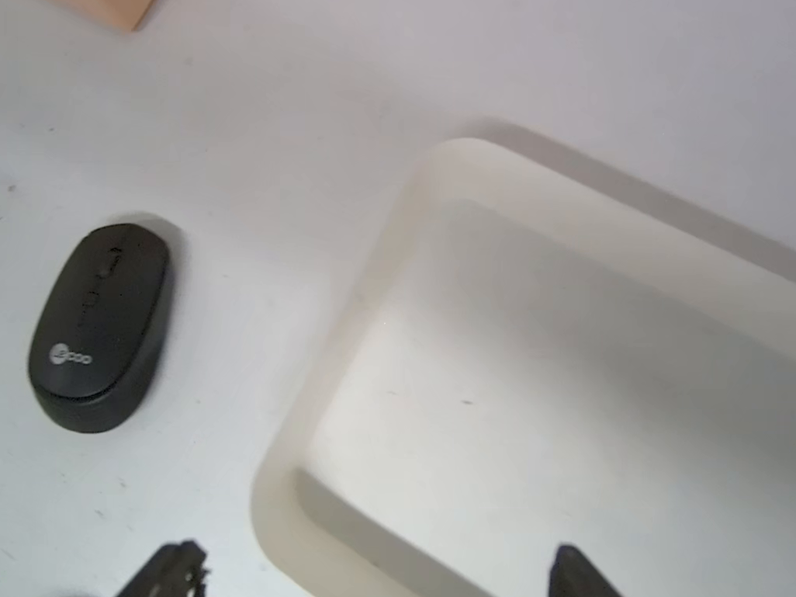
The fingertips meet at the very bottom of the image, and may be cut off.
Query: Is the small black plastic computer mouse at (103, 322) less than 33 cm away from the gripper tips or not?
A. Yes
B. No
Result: A
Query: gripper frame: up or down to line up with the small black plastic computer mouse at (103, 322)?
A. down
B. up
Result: A
